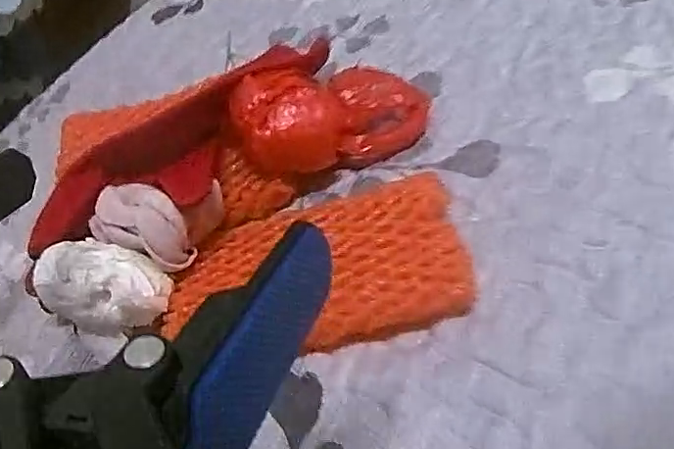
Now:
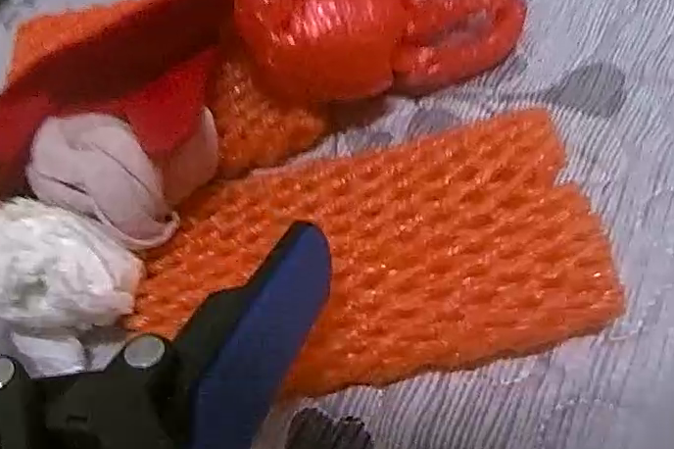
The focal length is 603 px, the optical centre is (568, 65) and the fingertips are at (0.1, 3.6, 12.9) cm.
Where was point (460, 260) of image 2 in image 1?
[373, 266]
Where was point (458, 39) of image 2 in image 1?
[383, 128]
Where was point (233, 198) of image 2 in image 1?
[234, 238]
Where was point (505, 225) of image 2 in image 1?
[403, 245]
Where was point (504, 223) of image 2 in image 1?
[402, 244]
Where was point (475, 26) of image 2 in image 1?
[395, 118]
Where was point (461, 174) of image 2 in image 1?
[377, 216]
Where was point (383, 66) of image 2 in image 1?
[331, 148]
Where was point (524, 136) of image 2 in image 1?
[419, 190]
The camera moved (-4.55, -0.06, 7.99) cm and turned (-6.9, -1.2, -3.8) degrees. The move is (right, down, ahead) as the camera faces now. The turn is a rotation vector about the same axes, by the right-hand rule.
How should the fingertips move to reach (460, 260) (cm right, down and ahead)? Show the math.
In image 1: (373, 266)
Lens distortion: too large to triangulate
Depth ≈ 13.2 cm
Right of the camera ≈ -2.5 cm
Down from the camera ≈ 4.5 cm
From the fingertips = (right, down, depth) - fingertips = (-2.5, 4.5, 13.2) - (0.1, 3.6, 12.9) = (-2.6, 0.9, 0.3) cm
Is that point where the fingertips would close? maybe
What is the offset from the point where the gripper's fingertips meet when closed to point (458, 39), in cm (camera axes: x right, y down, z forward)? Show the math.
In image 1: (383, 128)
Lens distortion: too large to triangulate
Depth ≈ 18.8 cm
Right of the camera = (x - centre x) · depth / focal length = (458 - 568) · 18.8 / 603 = -3.4 cm
Down from the camera = (y - centre y) · depth / focal length = (39 - 65) · 18.8 / 603 = -0.8 cm
From the fingertips = (right, down, depth) - fingertips = (-3.4, -0.8, 18.8) - (0.1, 3.6, 12.9) = (-3.5, -4.4, 5.9) cm
Is that point where the fingertips would close? no
